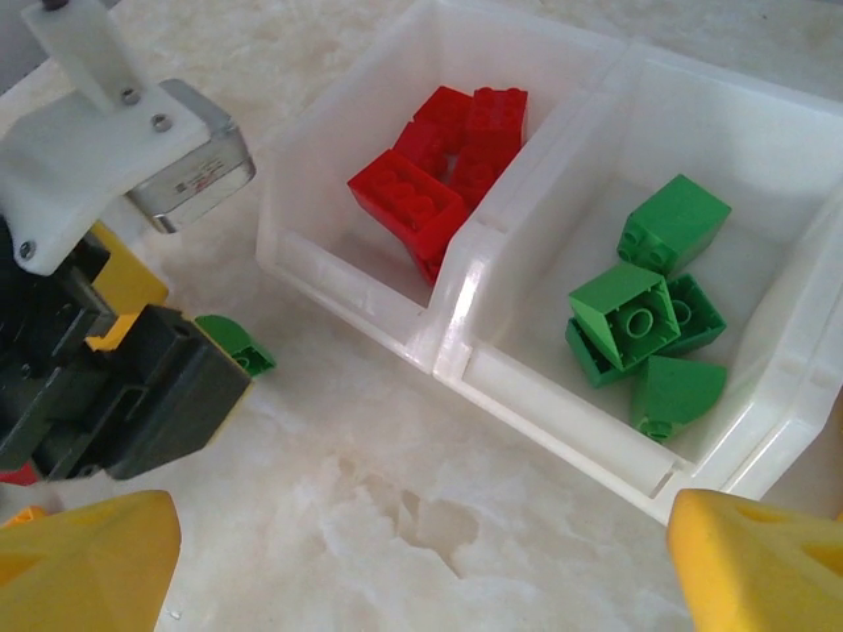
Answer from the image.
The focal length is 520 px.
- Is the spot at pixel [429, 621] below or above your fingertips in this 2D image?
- The spot at pixel [429, 621] appears below the fingertips in the 2D image.
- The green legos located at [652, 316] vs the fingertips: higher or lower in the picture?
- In the picture, the green legos located at [652, 316] appears higher than the fingertips.
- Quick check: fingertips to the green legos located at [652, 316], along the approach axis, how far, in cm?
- I'd say 13.3 cm.
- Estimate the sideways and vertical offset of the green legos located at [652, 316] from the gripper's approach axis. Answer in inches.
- Move the gripper 3.9 in to the right and 0.9 in down.
